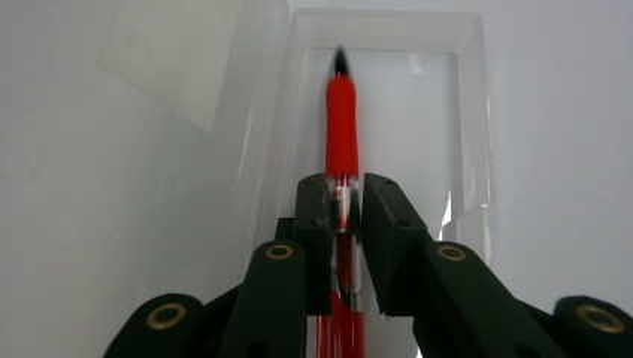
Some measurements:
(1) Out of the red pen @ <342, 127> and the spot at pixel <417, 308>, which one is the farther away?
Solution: The red pen @ <342, 127> lies farther out.
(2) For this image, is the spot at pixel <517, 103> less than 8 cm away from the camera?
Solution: No.
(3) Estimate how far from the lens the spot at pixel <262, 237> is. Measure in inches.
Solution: 4.6 in, roughly.
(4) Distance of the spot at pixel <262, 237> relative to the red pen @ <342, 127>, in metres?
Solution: It's about 0.050 m.
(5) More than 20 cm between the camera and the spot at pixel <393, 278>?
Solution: No.
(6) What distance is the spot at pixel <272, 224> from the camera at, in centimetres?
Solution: 11.8 cm from the camera.
